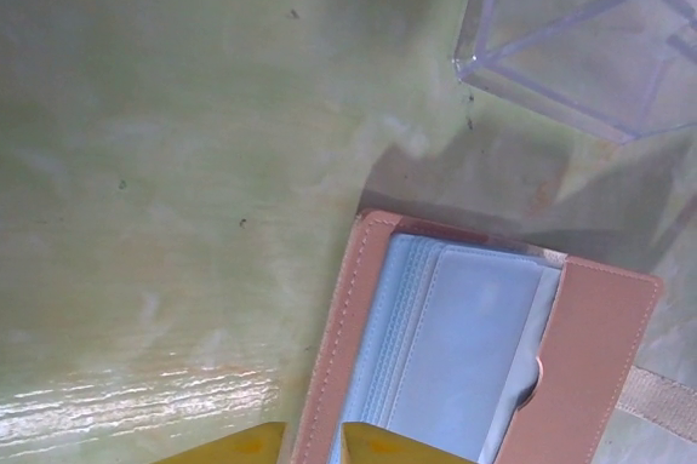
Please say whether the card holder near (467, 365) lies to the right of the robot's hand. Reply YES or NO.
YES.

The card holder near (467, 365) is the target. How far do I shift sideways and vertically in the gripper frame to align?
50 mm right; 33 mm down.

